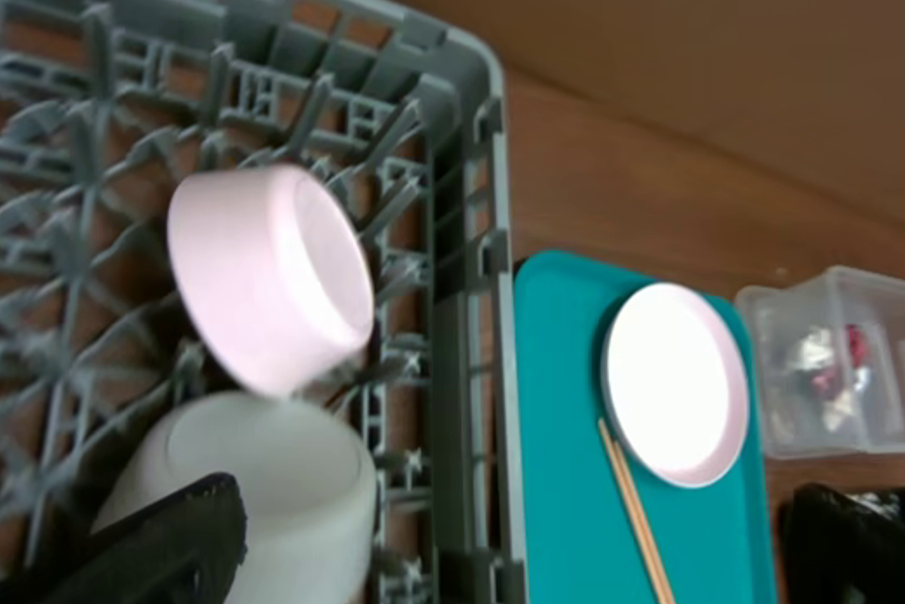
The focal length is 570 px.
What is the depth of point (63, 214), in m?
0.279
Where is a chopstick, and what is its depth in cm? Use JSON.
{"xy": [637, 514], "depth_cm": 47.1}
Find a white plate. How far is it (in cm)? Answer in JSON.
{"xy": [672, 366], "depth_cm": 53.9}
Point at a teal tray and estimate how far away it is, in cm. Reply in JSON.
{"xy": [710, 521], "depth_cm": 52.3}
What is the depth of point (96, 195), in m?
0.306
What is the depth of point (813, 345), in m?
0.572
